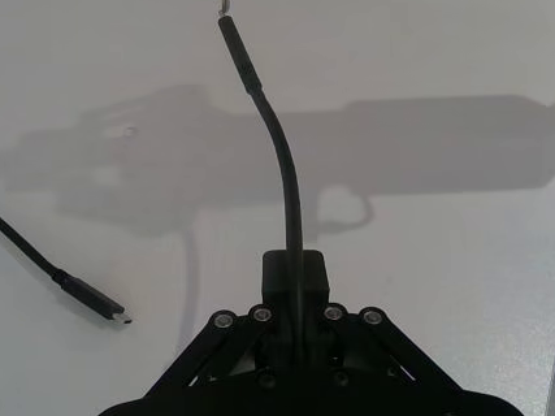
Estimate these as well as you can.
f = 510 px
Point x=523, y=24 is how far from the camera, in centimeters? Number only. 36.3
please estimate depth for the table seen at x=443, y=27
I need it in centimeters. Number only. 36.2
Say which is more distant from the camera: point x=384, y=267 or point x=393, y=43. point x=393, y=43
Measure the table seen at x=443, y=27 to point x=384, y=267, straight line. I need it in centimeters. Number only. 20.3
